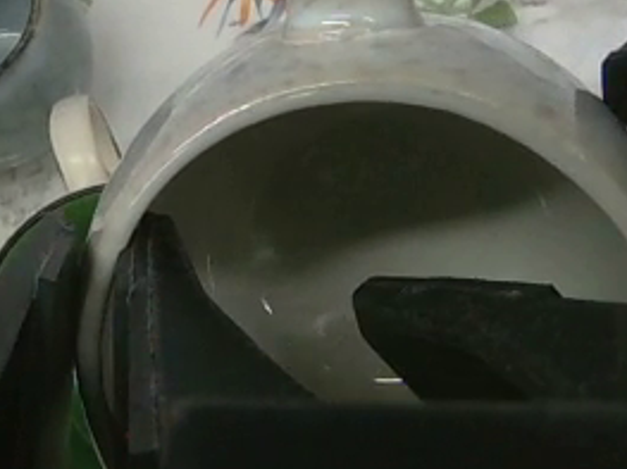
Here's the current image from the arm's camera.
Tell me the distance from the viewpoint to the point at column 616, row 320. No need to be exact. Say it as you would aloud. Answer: nine centimetres
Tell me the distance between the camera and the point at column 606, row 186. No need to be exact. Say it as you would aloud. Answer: twelve centimetres
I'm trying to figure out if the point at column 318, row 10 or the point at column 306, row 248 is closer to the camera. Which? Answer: the point at column 318, row 10
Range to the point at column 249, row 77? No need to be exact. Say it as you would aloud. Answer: twelve centimetres
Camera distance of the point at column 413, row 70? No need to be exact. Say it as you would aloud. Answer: twelve centimetres
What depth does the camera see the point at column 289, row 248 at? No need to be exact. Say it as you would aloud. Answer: seventeen centimetres
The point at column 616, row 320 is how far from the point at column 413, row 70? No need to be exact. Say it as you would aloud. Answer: four centimetres
